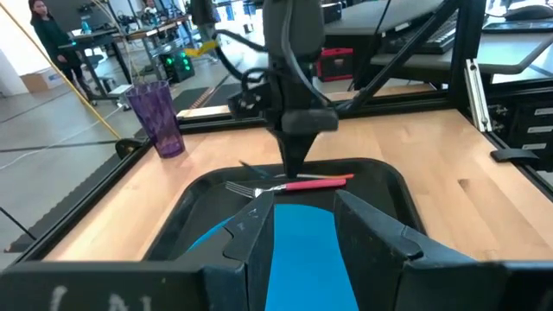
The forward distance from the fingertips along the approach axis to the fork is 32.0 cm.
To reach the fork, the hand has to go right.
